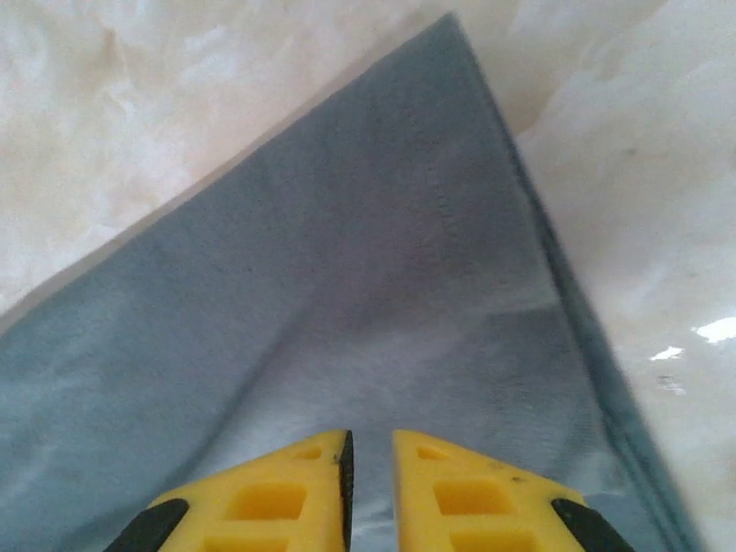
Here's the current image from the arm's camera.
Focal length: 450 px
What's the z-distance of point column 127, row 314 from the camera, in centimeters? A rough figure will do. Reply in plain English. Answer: Along the camera's viewing axis, point column 127, row 314 is 16 cm out.
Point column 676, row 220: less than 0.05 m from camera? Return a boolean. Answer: False
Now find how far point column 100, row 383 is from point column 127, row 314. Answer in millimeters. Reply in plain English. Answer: The real-world distance between point column 127, row 314 and point column 100, row 383 is approximately 35 mm.
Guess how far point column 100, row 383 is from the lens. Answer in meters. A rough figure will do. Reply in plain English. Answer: Point column 100, row 383 appears at a camera distance of 0.17 m.
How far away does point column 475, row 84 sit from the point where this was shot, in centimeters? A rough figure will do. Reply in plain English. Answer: The depth of point column 475, row 84 is 11 cm.
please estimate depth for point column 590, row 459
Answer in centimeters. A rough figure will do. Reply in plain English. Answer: From the viewpoint of this photo, point column 590, row 459 is 13 cm away.
